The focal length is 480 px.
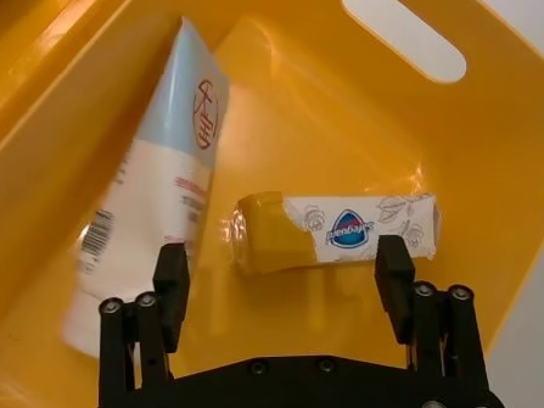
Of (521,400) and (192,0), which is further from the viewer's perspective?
(521,400)

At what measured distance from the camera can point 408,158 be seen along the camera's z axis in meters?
0.309

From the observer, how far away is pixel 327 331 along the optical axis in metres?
0.286

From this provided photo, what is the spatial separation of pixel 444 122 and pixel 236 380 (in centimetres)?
21.9

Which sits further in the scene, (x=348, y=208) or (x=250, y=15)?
(x=250, y=15)

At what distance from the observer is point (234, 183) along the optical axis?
0.924ft

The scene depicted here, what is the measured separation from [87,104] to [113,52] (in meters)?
0.025

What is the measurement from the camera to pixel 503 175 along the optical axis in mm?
259

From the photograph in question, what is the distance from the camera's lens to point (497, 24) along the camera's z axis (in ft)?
0.699

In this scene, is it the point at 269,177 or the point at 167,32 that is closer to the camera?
the point at 167,32

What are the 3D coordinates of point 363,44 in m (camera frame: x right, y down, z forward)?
(0.051, -0.090, 0.270)

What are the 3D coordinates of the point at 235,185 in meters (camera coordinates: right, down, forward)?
(-0.022, -0.011, 0.282)

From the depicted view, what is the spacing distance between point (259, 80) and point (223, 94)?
31 mm

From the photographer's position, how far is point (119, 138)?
249mm

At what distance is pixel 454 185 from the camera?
292mm

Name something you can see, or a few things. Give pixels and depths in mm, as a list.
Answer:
- beige carton (341, 230): 231 mm
- light-blue pouch (162, 179): 220 mm

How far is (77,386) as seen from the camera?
0.800 ft

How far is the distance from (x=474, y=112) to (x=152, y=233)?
0.184m
